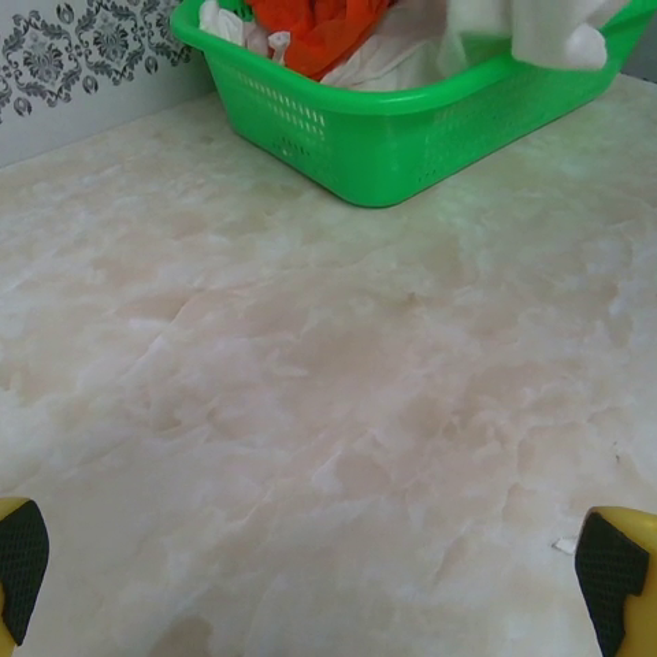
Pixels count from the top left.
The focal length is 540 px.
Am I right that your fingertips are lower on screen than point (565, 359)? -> yes
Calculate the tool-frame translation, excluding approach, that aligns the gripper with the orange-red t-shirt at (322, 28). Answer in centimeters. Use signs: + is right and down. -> 0.8, -9.9
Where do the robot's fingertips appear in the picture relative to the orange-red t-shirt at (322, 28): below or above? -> below
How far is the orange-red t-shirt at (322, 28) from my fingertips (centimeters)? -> 37.0
